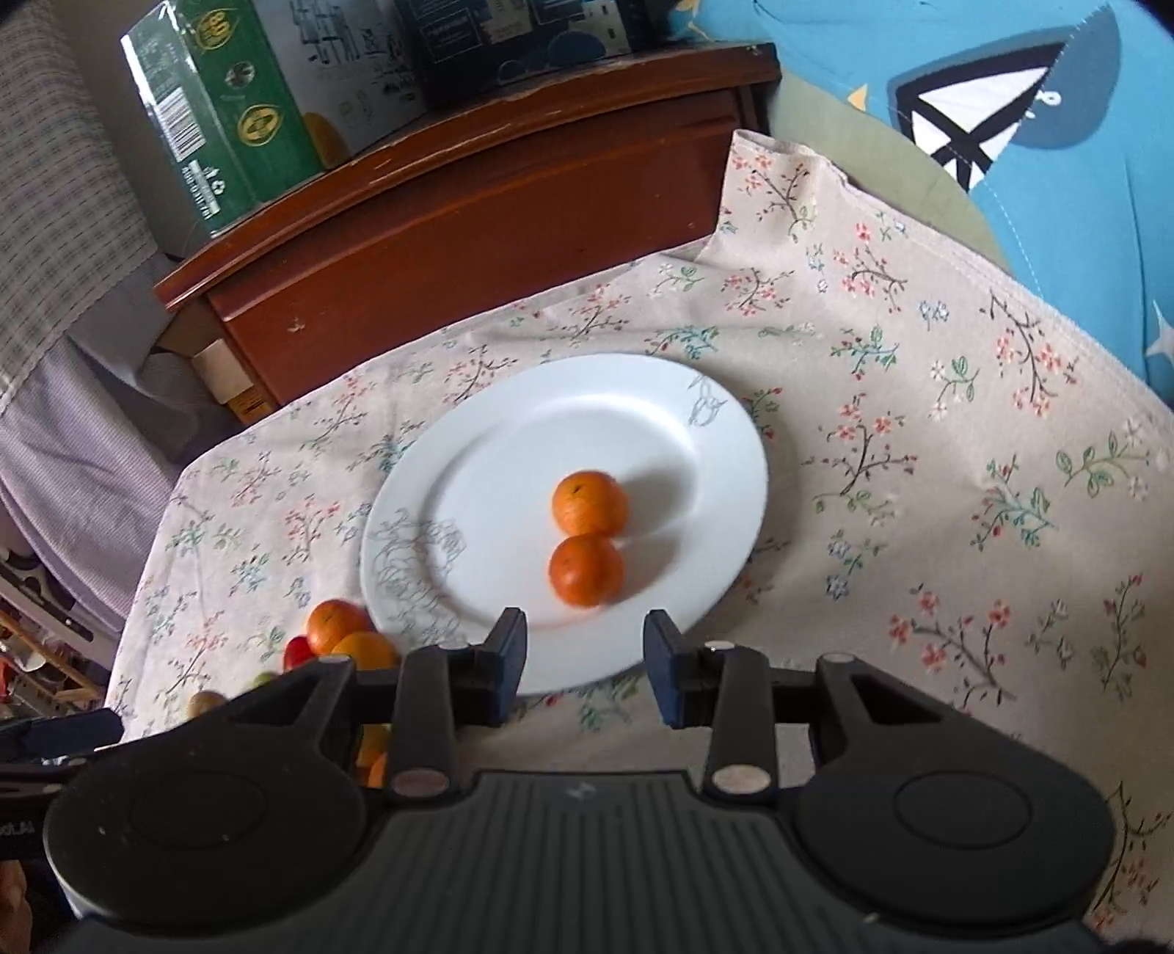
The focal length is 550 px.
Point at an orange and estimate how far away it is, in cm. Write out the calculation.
Pixel: (588, 501)
Edges: (552, 503), (627, 503)
Size in pixels = 627 - 552 = 75 px
Actual size ≈ 3.3 cm
Distance = focal length × actual size / size in pixels = 550 × 3.3 / 75 = 24.2 cm
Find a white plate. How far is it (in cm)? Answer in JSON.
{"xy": [462, 534], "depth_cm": 27.3}
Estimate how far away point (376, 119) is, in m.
0.37
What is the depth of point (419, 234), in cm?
34.8
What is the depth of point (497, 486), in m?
0.29
